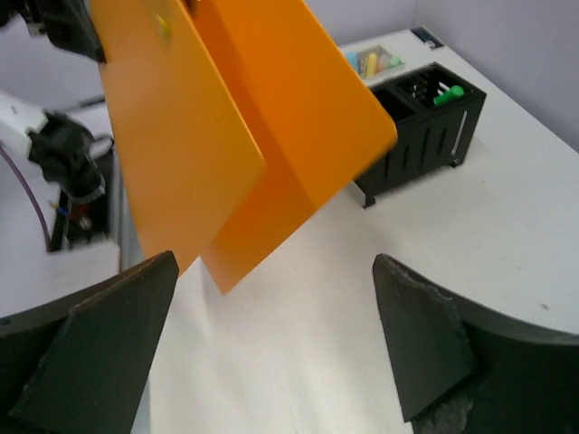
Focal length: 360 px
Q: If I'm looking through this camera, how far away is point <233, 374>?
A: Roughly 0.414 meters.
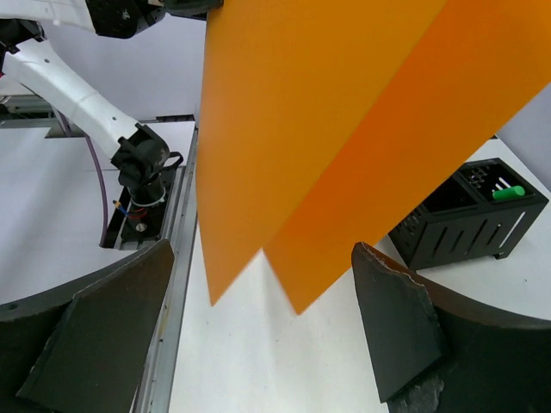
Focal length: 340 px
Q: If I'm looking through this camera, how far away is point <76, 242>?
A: Roughly 0.592 meters.
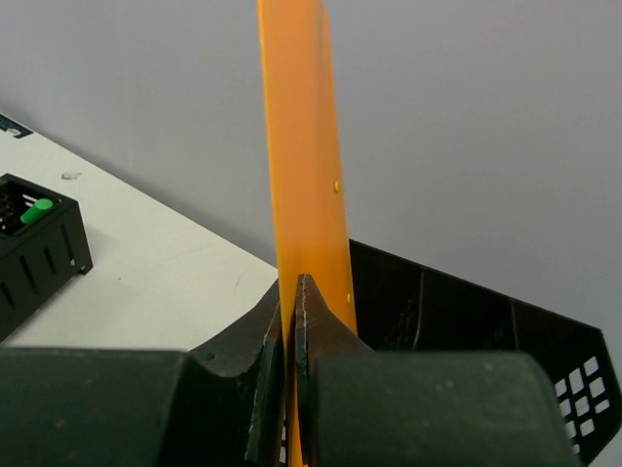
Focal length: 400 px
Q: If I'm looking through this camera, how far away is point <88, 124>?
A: Roughly 0.728 meters.
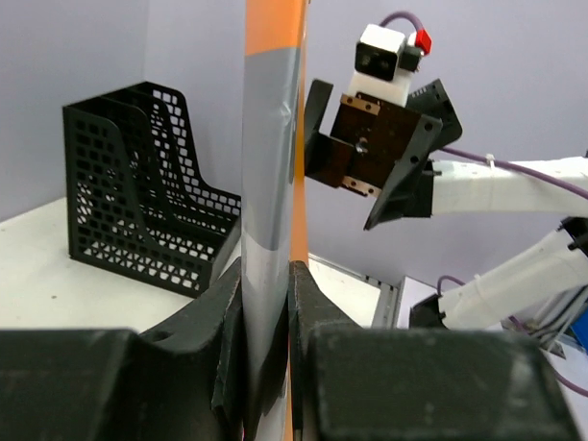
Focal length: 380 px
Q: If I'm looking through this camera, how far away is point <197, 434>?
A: Roughly 0.062 meters.
